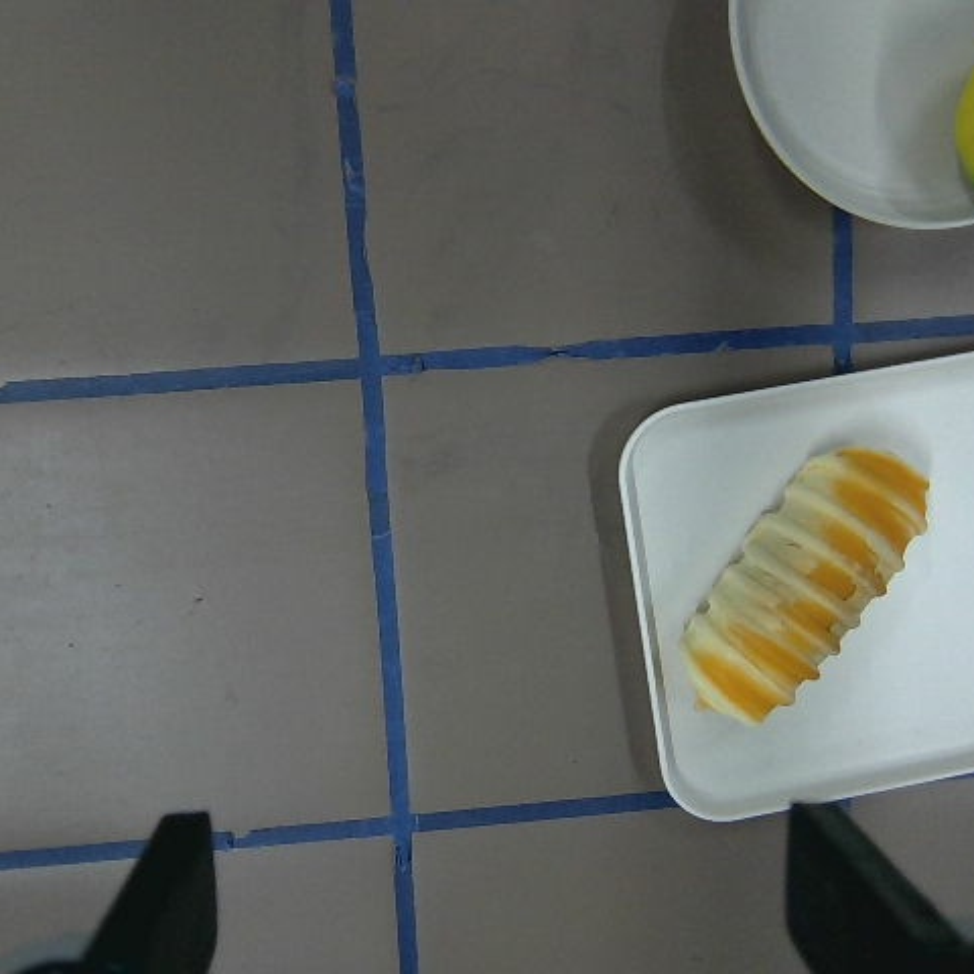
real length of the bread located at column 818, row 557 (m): 0.15
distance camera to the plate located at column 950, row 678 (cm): 50
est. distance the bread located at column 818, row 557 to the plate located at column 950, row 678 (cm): 13
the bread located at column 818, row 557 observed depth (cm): 44
